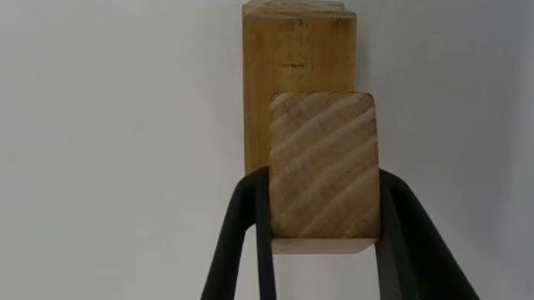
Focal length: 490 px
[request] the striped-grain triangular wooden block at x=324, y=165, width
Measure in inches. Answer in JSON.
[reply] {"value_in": 1}
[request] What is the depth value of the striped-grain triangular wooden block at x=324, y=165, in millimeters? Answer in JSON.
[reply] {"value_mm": 109}
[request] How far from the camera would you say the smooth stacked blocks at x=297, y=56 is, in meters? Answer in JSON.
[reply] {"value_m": 0.13}
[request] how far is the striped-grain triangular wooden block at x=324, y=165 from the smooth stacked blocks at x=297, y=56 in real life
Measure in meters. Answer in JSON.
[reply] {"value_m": 0.03}
